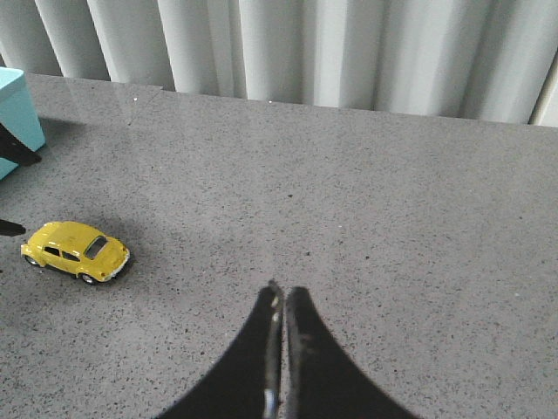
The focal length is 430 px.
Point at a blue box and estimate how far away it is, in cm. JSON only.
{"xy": [18, 113], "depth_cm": 53.4}
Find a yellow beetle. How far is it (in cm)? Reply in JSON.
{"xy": [74, 248], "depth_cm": 40.5}
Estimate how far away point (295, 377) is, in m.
0.076
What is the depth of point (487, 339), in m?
0.365
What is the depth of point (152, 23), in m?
0.681
